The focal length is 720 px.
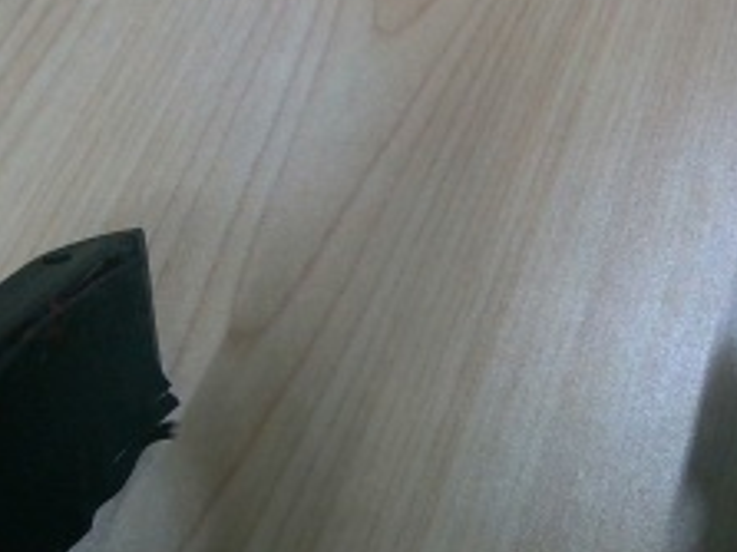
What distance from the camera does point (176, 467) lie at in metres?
0.104

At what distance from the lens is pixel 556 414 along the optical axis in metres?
0.103

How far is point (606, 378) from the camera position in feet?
0.341

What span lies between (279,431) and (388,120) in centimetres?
5.3

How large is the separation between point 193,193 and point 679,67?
8.6 cm

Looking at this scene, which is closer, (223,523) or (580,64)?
(223,523)

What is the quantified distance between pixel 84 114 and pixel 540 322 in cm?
8.3

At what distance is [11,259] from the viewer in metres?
0.116

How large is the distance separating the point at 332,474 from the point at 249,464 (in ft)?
0.038

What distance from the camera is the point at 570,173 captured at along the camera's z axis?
0.377 ft

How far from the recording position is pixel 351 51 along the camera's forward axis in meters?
0.125

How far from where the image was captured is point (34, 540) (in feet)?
0.214

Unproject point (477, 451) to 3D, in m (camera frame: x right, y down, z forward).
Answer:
(0.016, 0.025, 0.102)

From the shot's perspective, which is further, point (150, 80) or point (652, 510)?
point (150, 80)

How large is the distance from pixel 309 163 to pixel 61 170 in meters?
0.040

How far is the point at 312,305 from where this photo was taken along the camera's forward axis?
0.111 m

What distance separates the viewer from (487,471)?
10.1cm

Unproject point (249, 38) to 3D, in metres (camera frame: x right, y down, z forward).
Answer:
(-0.021, -0.042, 0.128)

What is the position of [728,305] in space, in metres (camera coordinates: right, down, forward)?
(0.056, 0.005, 0.106)

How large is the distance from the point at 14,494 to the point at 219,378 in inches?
1.82
